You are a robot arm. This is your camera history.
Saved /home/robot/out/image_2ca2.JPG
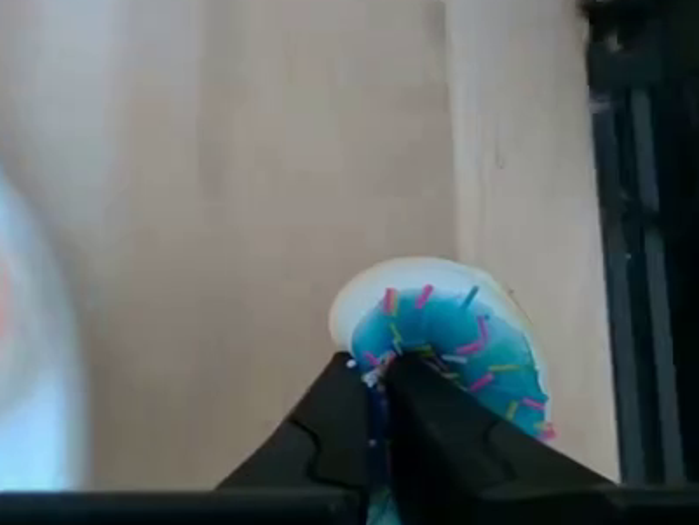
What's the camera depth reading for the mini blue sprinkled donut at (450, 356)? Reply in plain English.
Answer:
From where the picture was taken, the mini blue sprinkled donut at (450, 356) is about 0.104 m away.
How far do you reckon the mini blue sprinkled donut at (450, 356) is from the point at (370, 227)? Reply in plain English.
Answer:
From the mini blue sprinkled donut at (450, 356) to the point at (370, 227) it is 0.067 m.
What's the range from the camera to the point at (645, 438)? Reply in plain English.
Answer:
The depth of the point at (645, 438) is 0.173 m.
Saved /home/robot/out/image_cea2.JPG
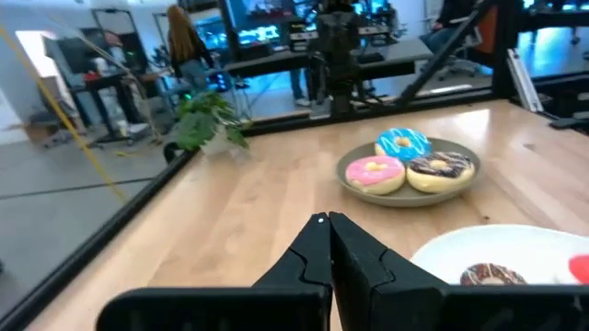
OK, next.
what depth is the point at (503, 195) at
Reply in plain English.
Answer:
The scene depth at the point at (503, 195) is 0.373 m.
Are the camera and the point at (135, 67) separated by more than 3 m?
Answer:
Yes.
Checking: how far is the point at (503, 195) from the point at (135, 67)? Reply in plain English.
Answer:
distance from the point at (503, 195) to the point at (135, 67) is roughly 5.060 m
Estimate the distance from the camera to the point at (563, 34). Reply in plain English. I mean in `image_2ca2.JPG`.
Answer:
The picture puts the point at (563, 34) at a depth of 0.182 m.
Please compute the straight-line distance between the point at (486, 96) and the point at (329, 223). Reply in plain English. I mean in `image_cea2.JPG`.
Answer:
The estimated distance from the point at (329, 223) to the point at (486, 96) is 0.773 m.
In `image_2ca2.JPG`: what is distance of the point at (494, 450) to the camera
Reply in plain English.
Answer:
The point at (494, 450) appears at a camera distance of 0.067 m.
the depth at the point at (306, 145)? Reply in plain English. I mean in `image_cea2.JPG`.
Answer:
The point at (306, 145) appears at a camera distance of 0.663 m.
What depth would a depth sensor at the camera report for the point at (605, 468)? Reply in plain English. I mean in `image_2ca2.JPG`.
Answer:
Relative to the camera, the point at (605, 468) sits at a depth of 0.170 m.
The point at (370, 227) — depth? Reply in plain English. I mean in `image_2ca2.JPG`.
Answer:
Seen from the camera, the point at (370, 227) lies at a depth of 0.164 m.
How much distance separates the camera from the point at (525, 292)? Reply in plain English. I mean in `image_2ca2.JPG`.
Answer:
From where the picture was taken, the point at (525, 292) is about 0.171 m away.
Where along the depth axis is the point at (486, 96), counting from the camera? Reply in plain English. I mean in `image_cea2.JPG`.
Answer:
The distance between the camera and the point at (486, 96) comes out to 0.701 m.
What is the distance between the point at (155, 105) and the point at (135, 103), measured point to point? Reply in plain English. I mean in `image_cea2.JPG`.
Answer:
Between the point at (155, 105) and the point at (135, 103), the distance is 0.300 m.
